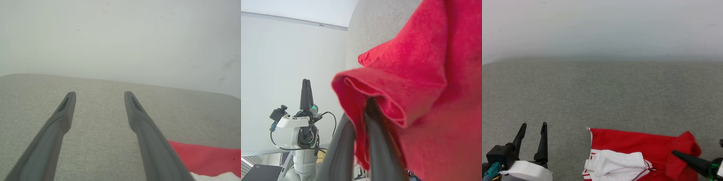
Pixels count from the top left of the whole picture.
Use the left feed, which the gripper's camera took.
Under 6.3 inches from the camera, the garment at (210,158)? no
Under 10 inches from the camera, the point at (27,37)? no
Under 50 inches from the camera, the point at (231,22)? yes
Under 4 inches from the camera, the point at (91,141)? no
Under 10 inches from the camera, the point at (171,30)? no
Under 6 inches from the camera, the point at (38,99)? no
